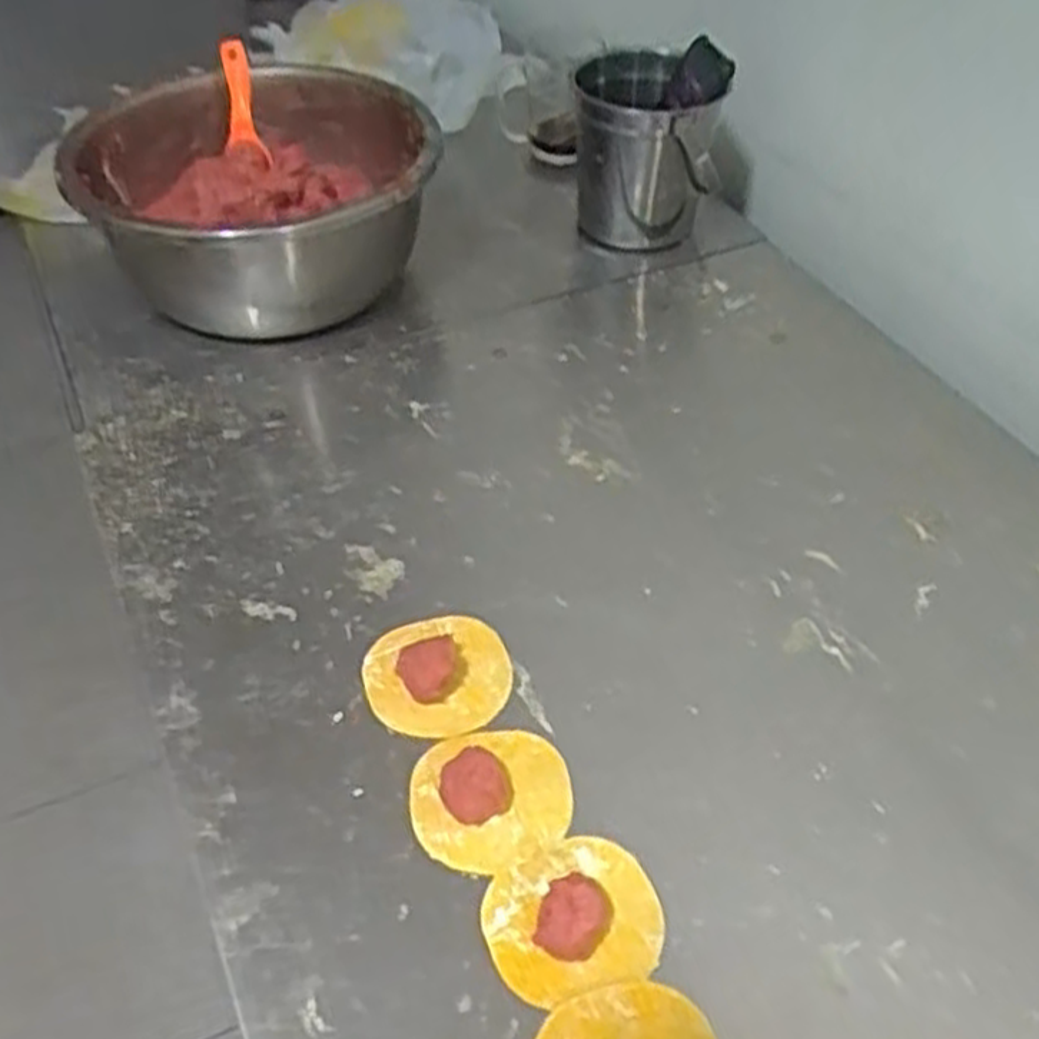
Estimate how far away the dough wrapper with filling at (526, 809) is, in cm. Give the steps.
Edges: (408, 803), (574, 803)
True span ≈ 8.5 cm
Span in the image = 574 - 408 = 166 px
Focal length ≈ 1050 px
Distance from the camera = focal length × true span / span in the image = 1050 × 8.5 / 166 = 53.8 cm
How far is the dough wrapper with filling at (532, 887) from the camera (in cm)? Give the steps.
Edges: (487, 947), (656, 891)
True span ≈ 8.3 cm
Span in the image = √((656 - 487)² + (947 - 891)²) = 178 px
Distance from the camera = focal length × true span / span in the image = 1050 × 8.3 / 178 = 49.0 cm
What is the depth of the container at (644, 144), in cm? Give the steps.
Edges: (650, 49), (650, 252)
True span ≈ 17.4 cm
Span in the image = 252 - 49 = 203 px
Distance from the camera = focal length × true span / span in the image = 1050 × 17.4 / 203 = 90.0 cm
